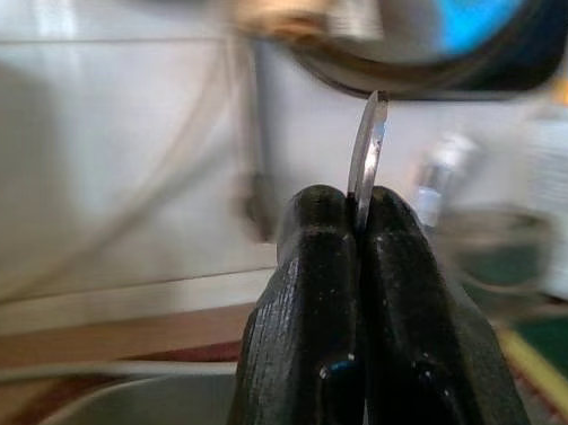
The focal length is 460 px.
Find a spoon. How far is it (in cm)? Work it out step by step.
Position in the image: (367, 152)
Edges: (353, 219), (378, 92)
Size in pixels = √((378 - 353)² + (219 - 92)²) = 129 px
Physical size ≈ 2.5 cm
Depth = focal length · physical size / size in pixels = 460 · 2.5 / 129 = 8.9 cm
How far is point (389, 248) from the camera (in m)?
0.074
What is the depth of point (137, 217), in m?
0.434
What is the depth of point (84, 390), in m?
0.370
